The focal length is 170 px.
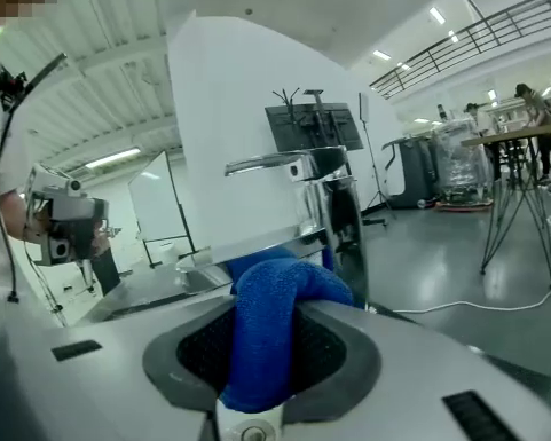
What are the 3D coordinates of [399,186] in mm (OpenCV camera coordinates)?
(1879, -501, 2316)

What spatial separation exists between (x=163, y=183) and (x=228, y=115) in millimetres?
1004

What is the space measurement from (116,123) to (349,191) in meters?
3.593

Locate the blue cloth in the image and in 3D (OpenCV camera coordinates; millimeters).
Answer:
[272,322], at (-1, 52, 81)

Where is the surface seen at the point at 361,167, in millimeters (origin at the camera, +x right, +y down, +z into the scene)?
(1241, -745, 2308)

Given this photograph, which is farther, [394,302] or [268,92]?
[268,92]

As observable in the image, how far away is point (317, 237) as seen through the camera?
13.1 cm

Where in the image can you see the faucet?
[321,196]

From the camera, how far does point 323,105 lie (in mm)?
1842

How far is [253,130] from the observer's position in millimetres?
1763

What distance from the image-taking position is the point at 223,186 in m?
0.935

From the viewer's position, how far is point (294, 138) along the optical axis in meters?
1.814

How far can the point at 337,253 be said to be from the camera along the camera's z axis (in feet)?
0.455

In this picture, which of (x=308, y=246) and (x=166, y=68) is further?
(x=166, y=68)

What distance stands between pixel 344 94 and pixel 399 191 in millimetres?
1755

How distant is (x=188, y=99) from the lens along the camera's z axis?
817 millimetres

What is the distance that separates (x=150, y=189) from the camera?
5.576 ft

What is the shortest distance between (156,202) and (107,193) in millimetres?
3134

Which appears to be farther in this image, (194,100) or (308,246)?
(194,100)
